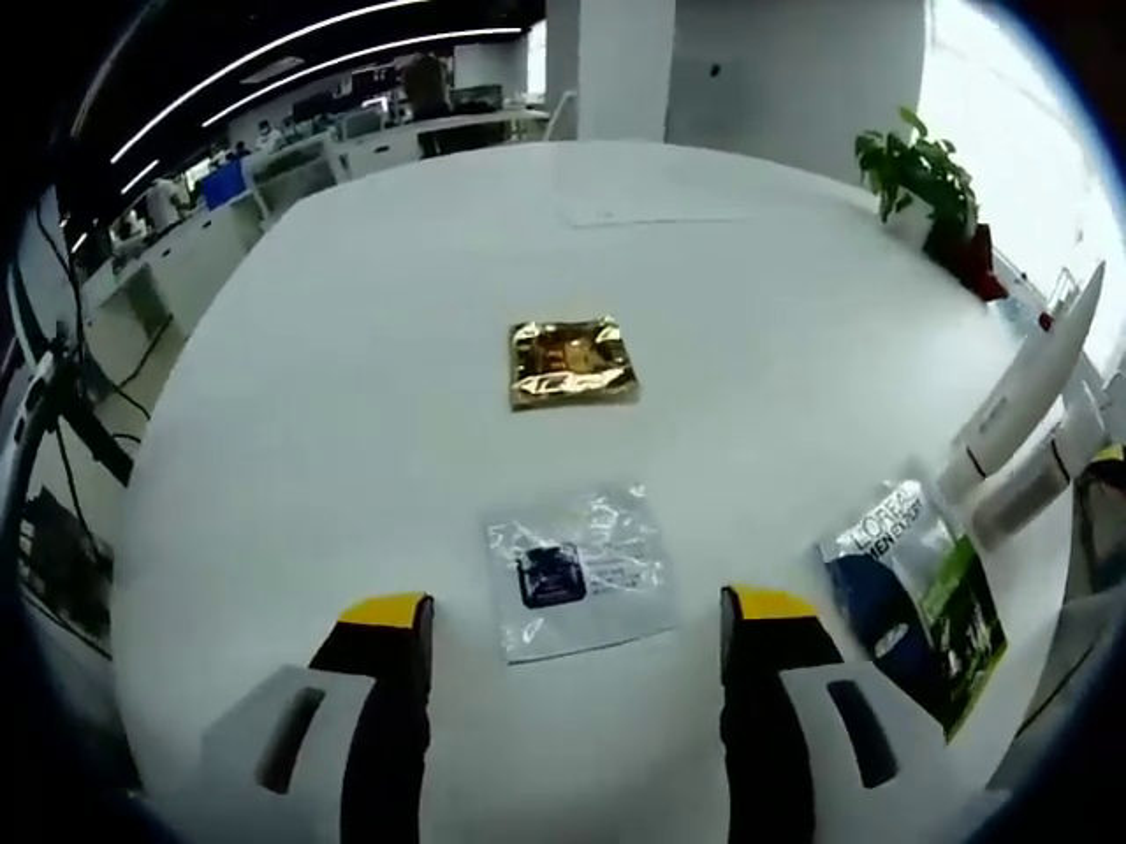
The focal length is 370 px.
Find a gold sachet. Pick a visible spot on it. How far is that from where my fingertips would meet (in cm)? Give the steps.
Where the fingertips would meet: pixel (564, 565), depth ≈ 12.4 cm
Gold sachet: pixel (565, 361), depth ≈ 19.9 cm
Forward = object depth - fingertip depth = 19.9 - 12.4 = 7.5 cm
Right of the fingertips ≈ 0.0 cm
Down from the fingertips ≈ -8.3 cm
Straight-line distance = sqrt(forward^2 + right^2 + down^2) = sqrt(7.5^2 + 0.0^2 + (-8.3)^2) = 11.2 cm
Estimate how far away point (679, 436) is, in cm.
16.9
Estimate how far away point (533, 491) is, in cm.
15.1
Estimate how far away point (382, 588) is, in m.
0.12
